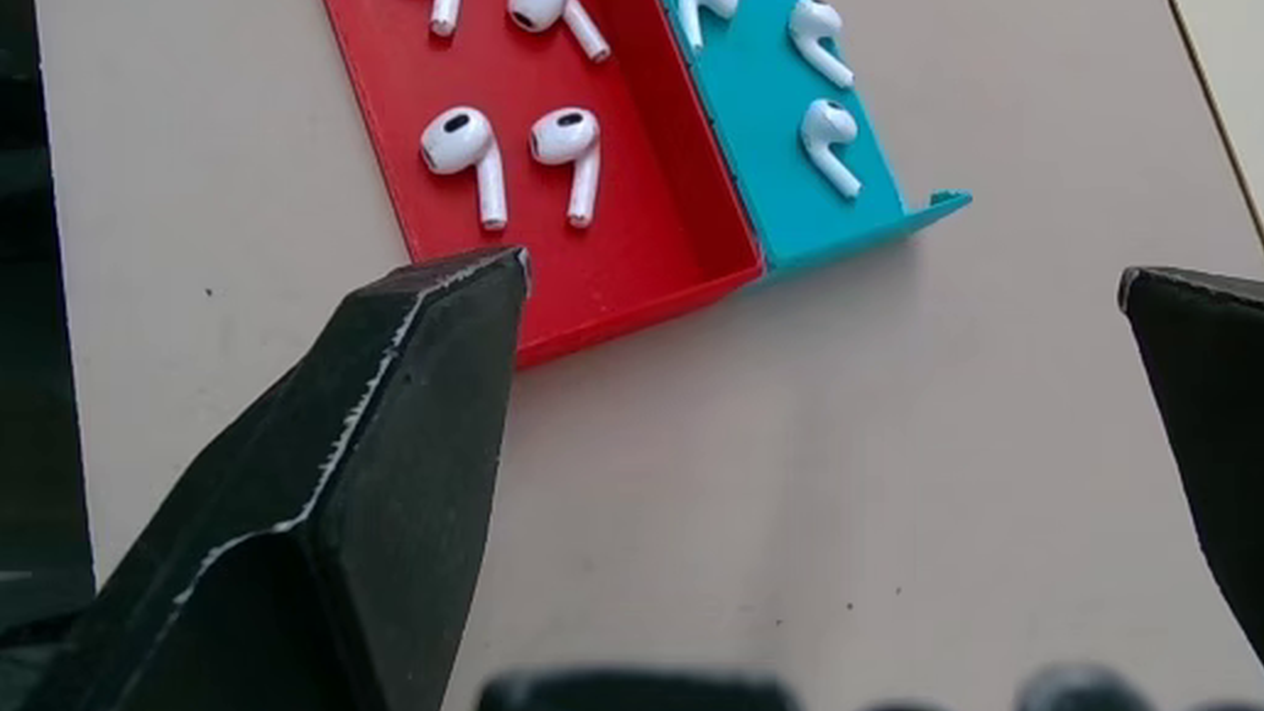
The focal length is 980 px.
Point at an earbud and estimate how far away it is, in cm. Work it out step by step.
Position in the image: (459, 140)
Opposite edges: (436, 119), (504, 193)
Size in the image = √((504 − 436)² + (193 − 119)²) = 100 px
True size ≈ 2.4 cm
Depth = focal length × true size ÷ size in the image = 980 × 2.4 ÷ 100 = 23.5 cm
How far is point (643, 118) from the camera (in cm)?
26.7
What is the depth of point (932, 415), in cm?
28.0
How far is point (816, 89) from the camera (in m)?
0.30
